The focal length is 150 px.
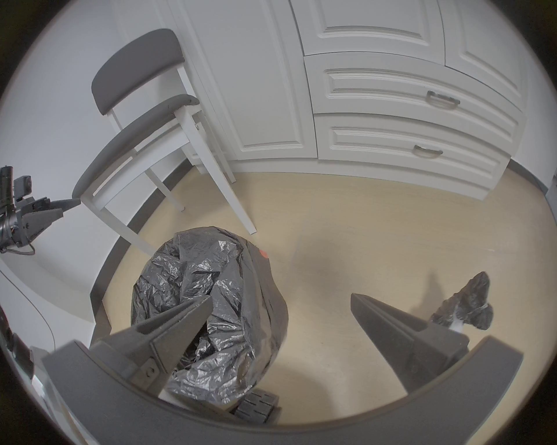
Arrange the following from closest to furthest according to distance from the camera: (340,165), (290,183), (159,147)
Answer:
(159,147) < (340,165) < (290,183)

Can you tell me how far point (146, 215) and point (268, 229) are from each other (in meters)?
0.892

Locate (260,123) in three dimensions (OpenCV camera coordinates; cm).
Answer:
(-6.6, -38.5, 51.4)

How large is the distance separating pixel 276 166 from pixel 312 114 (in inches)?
11.71

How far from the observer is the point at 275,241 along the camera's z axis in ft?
1.580

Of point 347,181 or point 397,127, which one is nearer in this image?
point 397,127

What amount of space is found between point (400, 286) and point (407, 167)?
1.374 feet

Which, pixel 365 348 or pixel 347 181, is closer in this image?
pixel 365 348

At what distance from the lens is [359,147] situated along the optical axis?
0.457 metres

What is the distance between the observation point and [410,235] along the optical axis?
36.8cm

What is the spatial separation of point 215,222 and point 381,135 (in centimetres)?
69.6

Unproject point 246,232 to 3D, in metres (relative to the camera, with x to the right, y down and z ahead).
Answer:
(-0.112, 0.033, 0.527)

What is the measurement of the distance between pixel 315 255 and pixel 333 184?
1.024ft

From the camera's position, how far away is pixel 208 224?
61.6 cm

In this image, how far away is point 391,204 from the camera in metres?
0.449

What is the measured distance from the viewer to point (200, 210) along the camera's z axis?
68.8 cm

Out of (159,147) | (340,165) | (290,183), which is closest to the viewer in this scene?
(159,147)

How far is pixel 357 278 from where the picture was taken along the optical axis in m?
0.349

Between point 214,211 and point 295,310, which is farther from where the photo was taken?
point 214,211

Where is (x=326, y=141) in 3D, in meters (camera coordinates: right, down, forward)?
(0.175, -0.294, 0.488)

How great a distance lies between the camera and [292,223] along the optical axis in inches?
20.02

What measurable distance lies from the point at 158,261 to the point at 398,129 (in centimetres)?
69.9

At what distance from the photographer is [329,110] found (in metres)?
0.388
